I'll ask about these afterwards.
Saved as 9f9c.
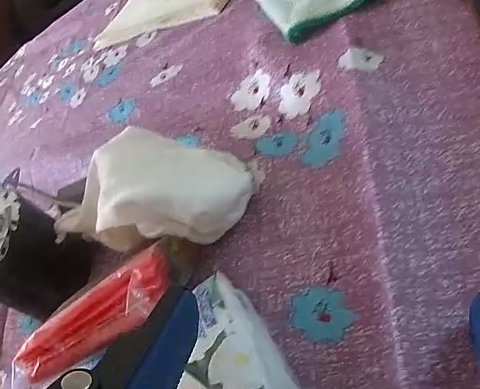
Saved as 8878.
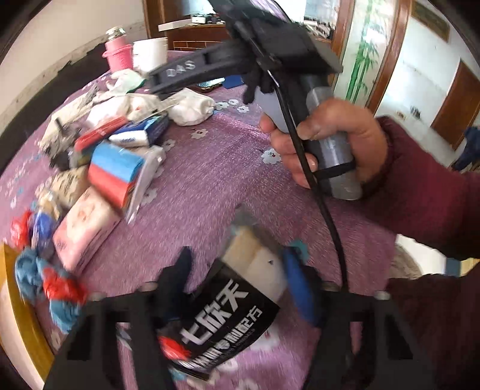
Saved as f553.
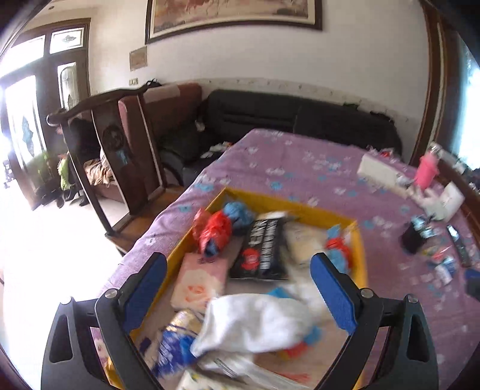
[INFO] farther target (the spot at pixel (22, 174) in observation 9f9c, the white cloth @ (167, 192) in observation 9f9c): the spot at pixel (22, 174) in observation 9f9c
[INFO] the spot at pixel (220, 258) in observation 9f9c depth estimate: 18 cm
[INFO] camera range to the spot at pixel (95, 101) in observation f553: 43 cm
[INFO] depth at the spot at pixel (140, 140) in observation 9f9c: 19 cm
